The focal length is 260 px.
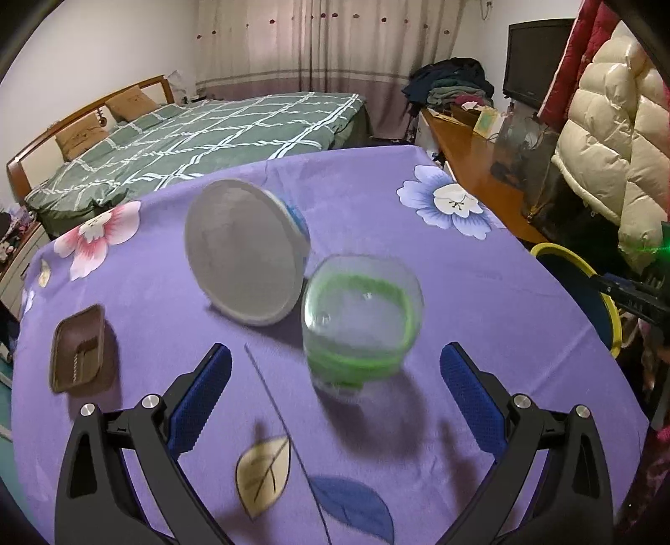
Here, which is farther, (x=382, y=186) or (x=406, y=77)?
(x=406, y=77)

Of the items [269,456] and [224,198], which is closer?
[269,456]

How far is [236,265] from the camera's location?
152 mm

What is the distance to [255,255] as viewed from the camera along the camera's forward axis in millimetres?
145

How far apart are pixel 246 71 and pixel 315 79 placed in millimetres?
841

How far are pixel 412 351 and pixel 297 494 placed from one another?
0.378ft

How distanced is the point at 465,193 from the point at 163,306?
1.145ft

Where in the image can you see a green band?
(360, 323)

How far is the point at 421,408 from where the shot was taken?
13.4cm

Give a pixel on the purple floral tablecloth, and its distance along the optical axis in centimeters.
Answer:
(482, 294), 19.3 centimeters

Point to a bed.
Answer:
(201,134)

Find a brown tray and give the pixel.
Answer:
[78, 348]

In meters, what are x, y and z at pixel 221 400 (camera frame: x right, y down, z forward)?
(-0.068, 0.075, 0.134)

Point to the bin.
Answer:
(586, 285)

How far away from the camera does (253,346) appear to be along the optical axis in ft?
0.524

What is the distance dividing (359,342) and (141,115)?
2.627 metres

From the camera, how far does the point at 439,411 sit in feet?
0.430

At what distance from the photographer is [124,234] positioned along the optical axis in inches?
8.98

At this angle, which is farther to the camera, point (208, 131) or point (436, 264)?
point (208, 131)

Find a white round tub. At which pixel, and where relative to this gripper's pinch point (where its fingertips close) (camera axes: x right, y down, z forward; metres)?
(247,256), offset (-0.050, -0.047, 0.016)

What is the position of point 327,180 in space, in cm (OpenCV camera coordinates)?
(-0.5, -11.2, 28.9)

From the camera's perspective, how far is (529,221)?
0.584 meters

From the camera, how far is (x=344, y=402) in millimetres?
138
